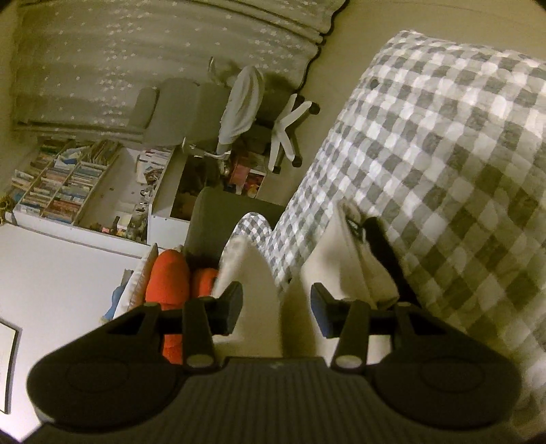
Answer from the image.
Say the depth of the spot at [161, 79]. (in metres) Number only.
1.36

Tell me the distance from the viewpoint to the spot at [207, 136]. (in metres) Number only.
1.40

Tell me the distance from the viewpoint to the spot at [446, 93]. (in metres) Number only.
0.15

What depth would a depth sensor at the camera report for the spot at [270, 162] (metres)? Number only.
1.53

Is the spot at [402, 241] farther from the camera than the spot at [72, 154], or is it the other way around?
spot at [72, 154]

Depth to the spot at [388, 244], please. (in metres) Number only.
0.18

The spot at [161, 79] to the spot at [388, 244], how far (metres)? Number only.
1.75

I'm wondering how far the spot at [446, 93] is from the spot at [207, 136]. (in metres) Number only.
1.42

